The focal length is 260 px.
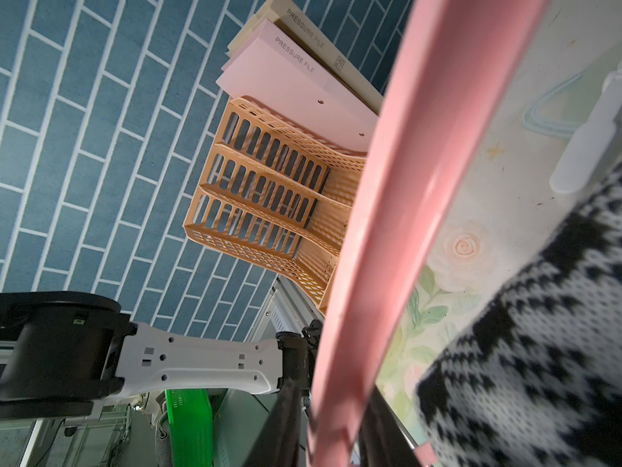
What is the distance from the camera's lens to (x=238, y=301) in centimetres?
69.2

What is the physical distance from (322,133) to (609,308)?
0.457 m

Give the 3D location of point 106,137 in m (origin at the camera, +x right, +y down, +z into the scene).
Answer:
(-0.341, -0.149, 0.457)

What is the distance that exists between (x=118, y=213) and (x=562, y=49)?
28.68 inches

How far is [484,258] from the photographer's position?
0.328 metres

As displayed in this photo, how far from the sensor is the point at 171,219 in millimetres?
548

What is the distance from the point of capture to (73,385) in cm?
22.4

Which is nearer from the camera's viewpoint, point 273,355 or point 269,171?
point 273,355

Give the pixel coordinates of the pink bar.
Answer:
(410, 203)

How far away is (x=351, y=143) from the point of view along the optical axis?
47.1cm

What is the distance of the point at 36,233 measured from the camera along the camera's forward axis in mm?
461

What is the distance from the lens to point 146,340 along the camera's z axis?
273 millimetres

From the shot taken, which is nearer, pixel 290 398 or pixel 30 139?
pixel 290 398

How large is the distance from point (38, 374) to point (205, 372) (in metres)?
0.140

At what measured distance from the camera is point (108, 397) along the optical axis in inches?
9.59

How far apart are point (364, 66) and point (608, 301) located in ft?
2.175

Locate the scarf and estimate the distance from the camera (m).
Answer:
[575, 331], 0.075 m

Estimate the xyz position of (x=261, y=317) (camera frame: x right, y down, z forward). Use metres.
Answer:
(-0.132, 0.214, 0.715)
